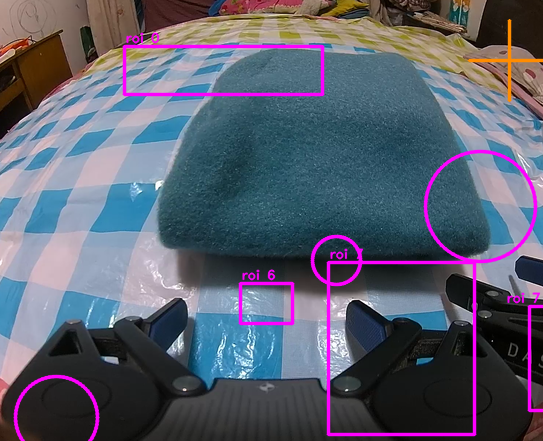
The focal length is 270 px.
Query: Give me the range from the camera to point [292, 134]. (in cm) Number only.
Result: 17.8
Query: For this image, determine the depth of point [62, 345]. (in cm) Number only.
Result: 6.3
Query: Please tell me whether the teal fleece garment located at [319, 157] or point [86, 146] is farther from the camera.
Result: point [86, 146]
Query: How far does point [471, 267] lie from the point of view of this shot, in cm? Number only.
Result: 17.6
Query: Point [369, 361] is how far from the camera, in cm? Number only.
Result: 6.6
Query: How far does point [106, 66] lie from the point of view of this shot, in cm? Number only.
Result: 65.2
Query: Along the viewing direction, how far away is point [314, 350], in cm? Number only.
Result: 14.7
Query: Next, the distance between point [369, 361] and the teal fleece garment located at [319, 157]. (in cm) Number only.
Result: 12.9
